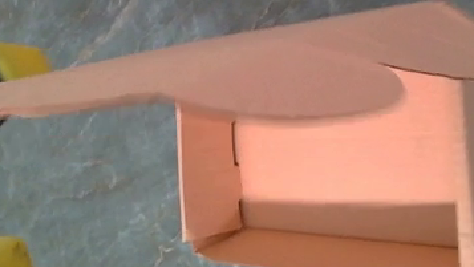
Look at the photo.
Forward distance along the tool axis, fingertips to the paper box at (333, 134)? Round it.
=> ~0.16 m.
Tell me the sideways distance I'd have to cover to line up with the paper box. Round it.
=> 0.02 m to the right.
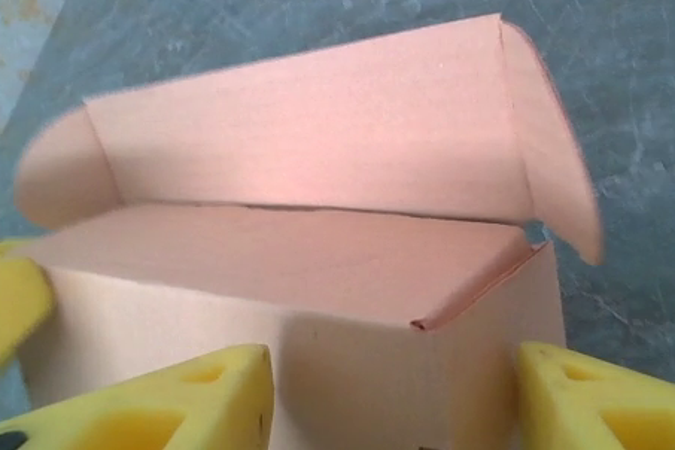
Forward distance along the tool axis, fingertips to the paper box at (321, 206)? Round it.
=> ~0.05 m.
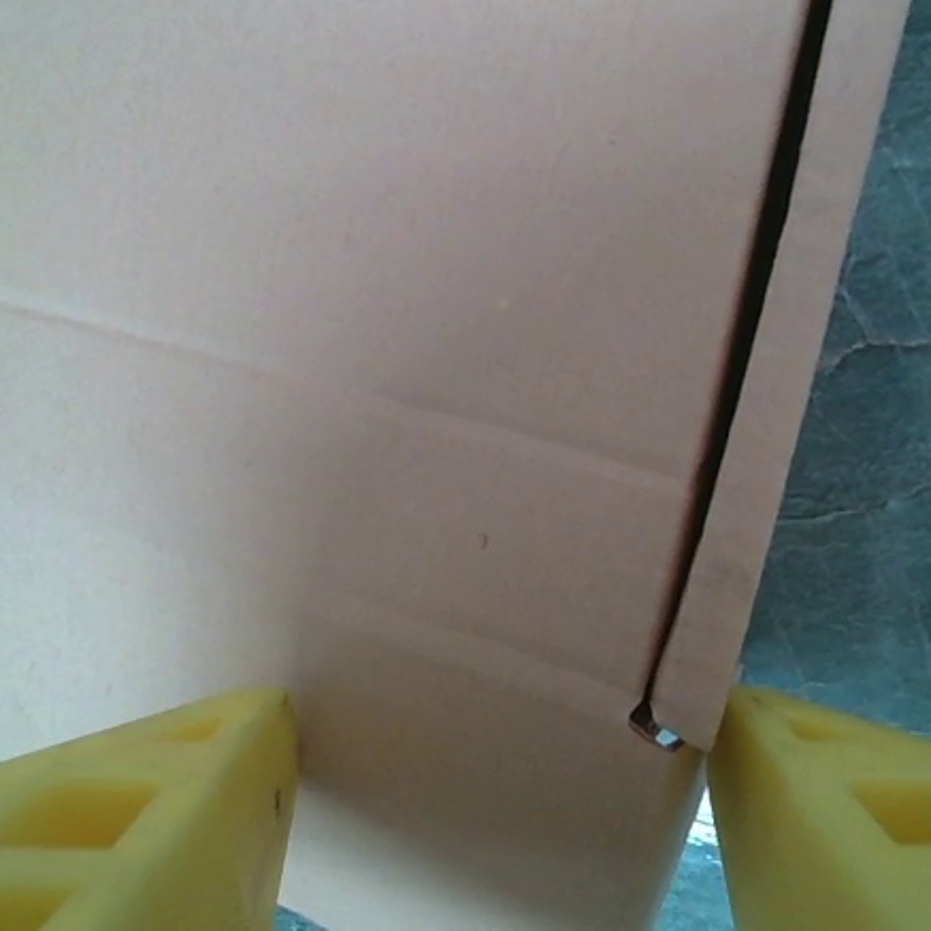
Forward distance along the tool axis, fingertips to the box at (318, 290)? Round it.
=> ~0.02 m.
